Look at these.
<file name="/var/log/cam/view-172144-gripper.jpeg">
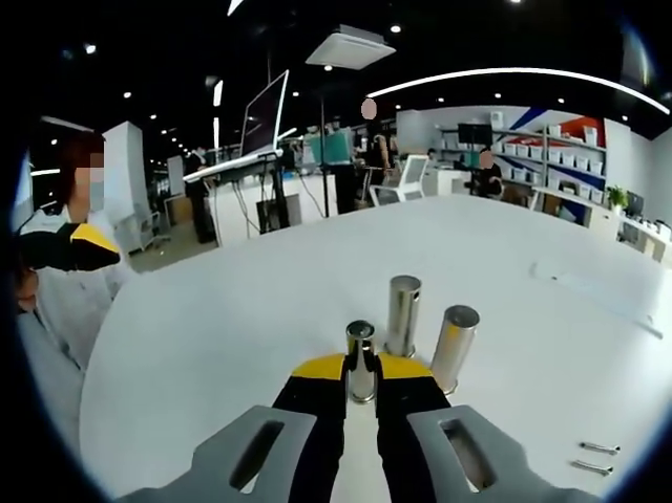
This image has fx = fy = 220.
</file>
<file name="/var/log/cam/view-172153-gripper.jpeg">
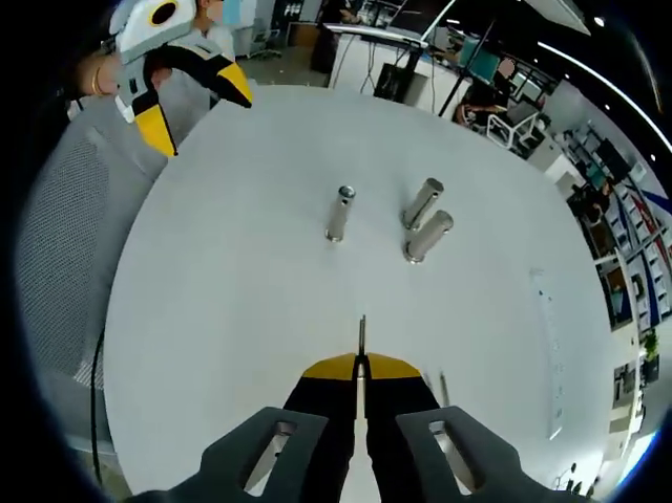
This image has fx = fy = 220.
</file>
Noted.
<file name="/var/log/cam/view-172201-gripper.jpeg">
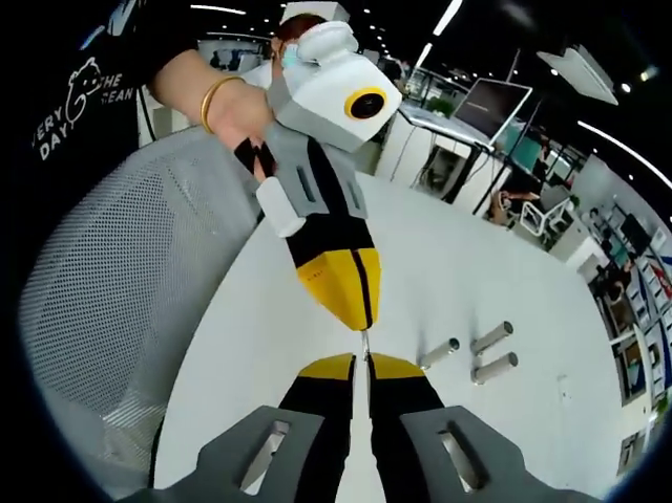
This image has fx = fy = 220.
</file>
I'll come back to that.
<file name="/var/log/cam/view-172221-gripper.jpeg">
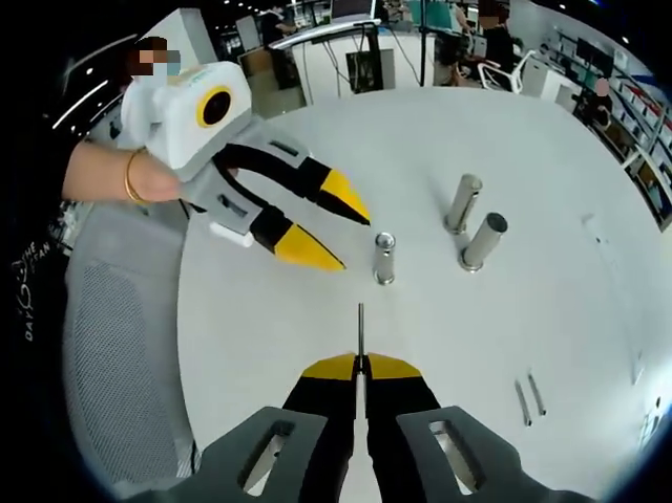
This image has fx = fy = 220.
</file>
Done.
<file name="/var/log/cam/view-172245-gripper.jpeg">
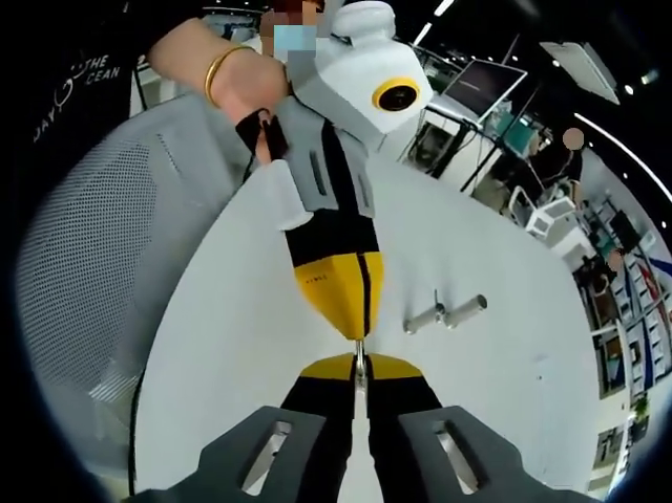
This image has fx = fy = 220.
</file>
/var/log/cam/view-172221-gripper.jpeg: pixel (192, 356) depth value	180 mm
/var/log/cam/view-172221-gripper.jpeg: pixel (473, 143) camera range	276 mm
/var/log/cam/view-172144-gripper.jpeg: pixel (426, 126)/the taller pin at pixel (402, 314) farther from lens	Pixel (426, 126)
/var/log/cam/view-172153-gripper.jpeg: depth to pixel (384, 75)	1653 mm
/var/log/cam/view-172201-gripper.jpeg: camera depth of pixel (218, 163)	237 mm
